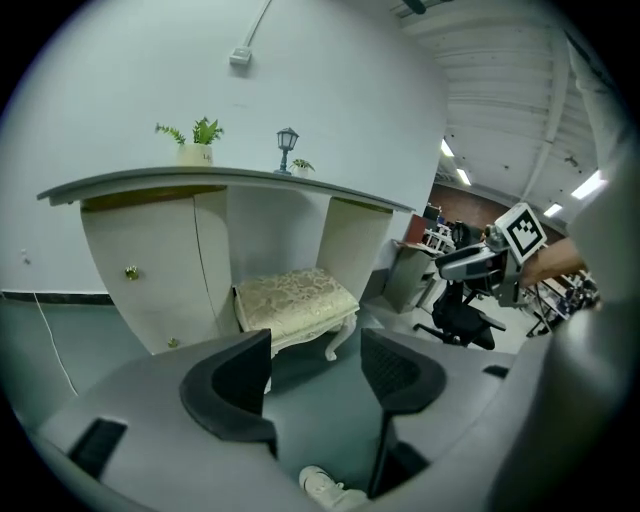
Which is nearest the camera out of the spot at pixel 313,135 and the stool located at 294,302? the stool located at 294,302
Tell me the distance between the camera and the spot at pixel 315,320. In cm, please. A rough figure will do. 41 centimeters
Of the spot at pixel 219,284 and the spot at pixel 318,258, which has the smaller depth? the spot at pixel 219,284
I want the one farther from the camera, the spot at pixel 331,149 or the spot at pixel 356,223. the spot at pixel 331,149
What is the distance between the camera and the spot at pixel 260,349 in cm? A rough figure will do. 7 centimeters
